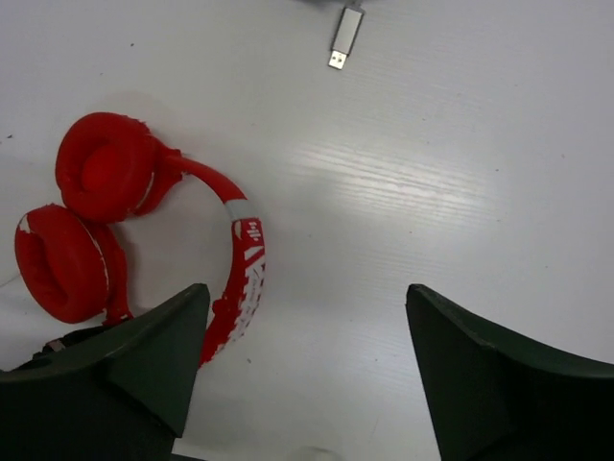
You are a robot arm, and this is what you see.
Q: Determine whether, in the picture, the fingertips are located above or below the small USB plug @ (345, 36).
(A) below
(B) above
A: A
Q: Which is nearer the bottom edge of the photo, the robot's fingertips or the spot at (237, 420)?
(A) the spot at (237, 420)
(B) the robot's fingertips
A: A
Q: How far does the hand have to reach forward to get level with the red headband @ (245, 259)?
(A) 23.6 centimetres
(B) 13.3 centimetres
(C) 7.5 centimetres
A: C
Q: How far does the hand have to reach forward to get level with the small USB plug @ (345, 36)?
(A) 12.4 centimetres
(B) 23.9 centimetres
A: B
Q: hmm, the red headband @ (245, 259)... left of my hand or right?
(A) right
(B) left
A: B
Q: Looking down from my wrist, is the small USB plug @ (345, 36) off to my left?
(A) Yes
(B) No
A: B
